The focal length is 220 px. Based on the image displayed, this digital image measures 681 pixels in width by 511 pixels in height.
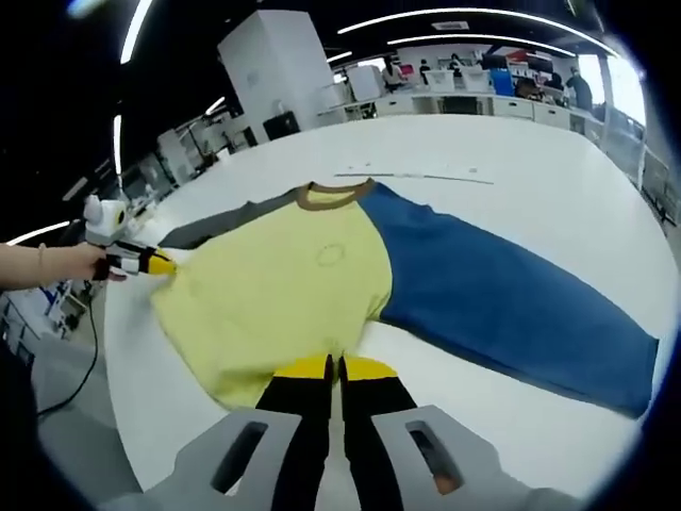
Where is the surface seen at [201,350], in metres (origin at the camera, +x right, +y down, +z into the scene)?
(-0.136, 0.096, 0.184)

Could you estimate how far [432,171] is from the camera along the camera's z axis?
0.32 meters

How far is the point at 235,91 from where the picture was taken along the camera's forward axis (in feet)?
8.11

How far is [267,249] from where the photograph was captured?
282 millimetres

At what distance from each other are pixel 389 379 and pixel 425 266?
0.418 feet

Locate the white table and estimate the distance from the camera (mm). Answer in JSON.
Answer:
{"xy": [511, 170], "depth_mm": 266}

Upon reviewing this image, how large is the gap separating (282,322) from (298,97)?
2.93m

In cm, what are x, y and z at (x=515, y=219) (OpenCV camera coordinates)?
(20.2, -4.1, 19.2)

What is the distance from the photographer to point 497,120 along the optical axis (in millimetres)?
501

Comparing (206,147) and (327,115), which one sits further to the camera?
(206,147)

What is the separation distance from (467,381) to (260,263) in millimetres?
245

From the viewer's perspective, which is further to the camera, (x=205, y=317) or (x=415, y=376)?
(x=205, y=317)

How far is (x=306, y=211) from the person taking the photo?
1.076ft

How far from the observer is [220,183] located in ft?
2.48

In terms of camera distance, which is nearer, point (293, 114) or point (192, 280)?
point (192, 280)

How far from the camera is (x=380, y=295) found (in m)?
0.17

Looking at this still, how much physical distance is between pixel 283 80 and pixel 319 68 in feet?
2.35

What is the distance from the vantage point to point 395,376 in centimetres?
8.3
